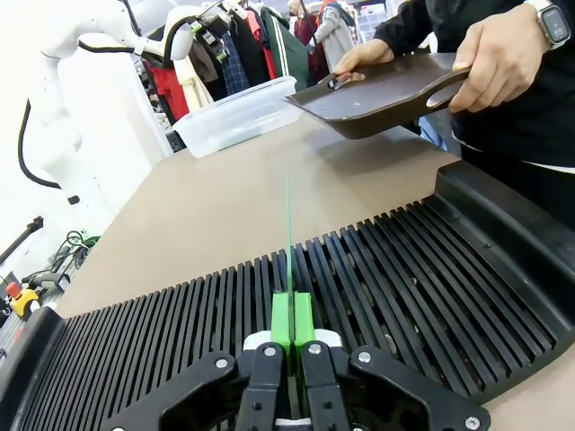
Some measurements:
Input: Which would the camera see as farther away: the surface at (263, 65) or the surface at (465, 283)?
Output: surface at (263, 65)
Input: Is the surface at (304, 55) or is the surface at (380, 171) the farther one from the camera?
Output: surface at (304, 55)
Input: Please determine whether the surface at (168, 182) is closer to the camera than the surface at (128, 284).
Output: no
